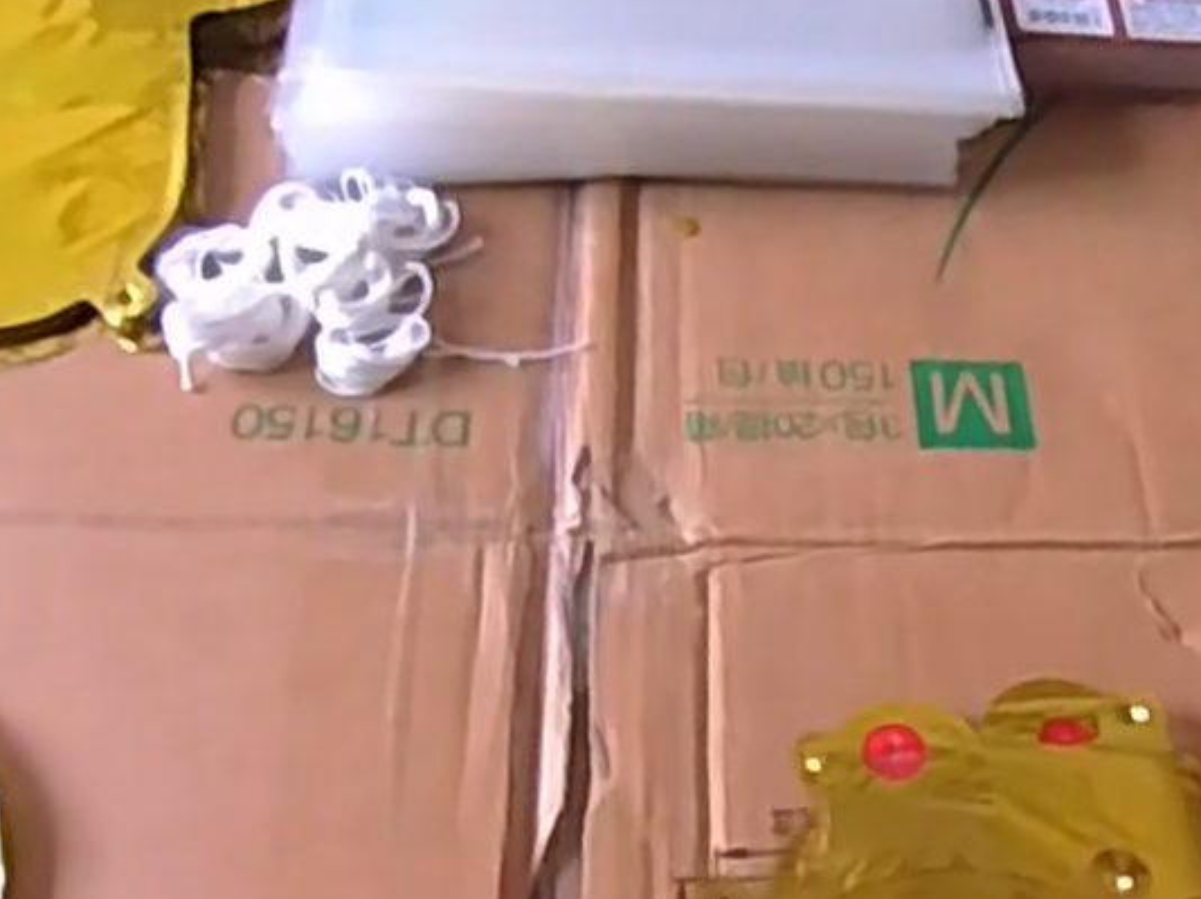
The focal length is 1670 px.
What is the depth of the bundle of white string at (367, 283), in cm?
47.5
